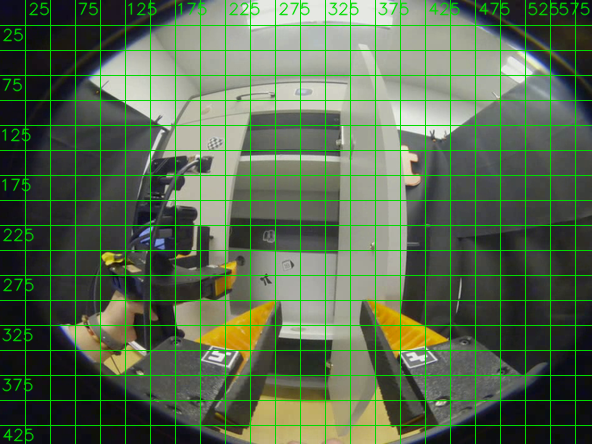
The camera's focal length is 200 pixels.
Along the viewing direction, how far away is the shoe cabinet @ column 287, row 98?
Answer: Roughly 438 millimetres.
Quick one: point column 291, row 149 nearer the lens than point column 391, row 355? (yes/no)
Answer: No.
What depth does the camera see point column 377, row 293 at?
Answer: It's roughly 140 millimetres from the lens.
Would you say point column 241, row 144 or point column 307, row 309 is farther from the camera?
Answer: Point column 307, row 309 is farther.
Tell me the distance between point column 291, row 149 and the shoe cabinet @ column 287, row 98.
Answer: I'd say 263 millimetres.
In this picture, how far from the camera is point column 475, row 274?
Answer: 665 millimetres, roughly.
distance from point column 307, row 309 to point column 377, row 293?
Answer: Roughly 615 millimetres.
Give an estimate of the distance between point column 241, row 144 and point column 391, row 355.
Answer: Around 492 millimetres.
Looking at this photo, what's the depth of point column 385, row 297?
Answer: Maybe 123 millimetres.
